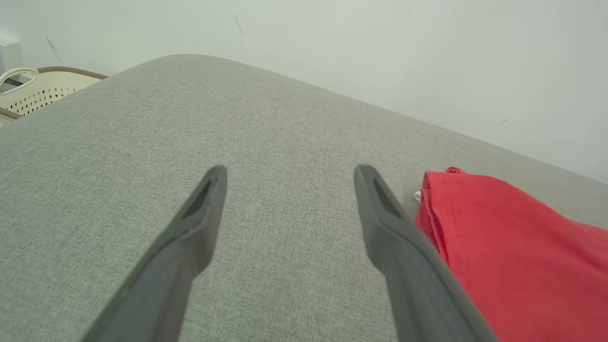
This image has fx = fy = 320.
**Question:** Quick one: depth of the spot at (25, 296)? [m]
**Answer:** 0.159 m

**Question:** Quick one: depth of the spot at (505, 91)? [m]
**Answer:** 0.600 m

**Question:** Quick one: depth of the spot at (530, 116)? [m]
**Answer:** 0.616 m

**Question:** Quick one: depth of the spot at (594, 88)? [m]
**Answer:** 0.574 m

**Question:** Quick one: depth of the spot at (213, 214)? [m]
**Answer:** 0.088 m

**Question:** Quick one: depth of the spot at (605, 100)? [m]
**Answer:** 0.582 m

